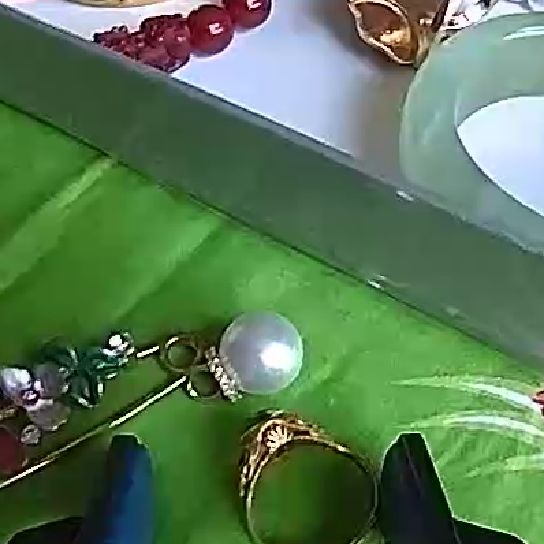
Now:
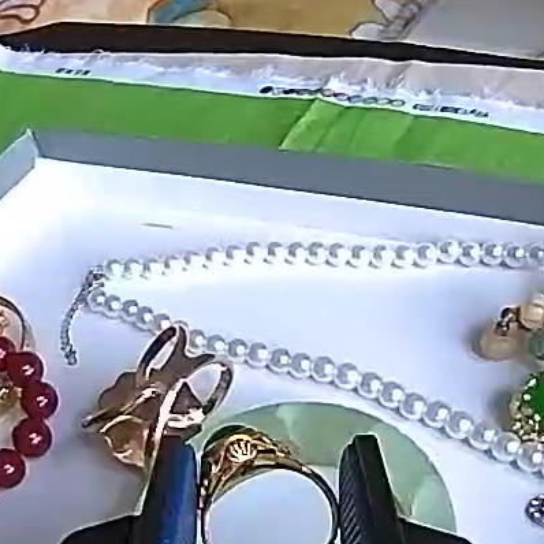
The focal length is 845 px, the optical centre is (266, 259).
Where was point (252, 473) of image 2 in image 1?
[525, 93]
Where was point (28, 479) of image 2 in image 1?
[234, 49]
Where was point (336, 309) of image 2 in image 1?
out of view
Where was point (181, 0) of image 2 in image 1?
out of view
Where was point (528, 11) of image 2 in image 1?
out of view
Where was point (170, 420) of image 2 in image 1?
out of view
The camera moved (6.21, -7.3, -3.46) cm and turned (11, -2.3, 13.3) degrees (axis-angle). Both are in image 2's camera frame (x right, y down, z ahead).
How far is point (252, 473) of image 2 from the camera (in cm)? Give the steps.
Same point in image 1: (525, 93)
Lens distortion: too large to triangulate
Depth: about 21.7 cm
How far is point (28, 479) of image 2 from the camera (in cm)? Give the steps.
Same point in image 1: (234, 49)
Lens distortion: too large to triangulate
Depth: about 23.4 cm
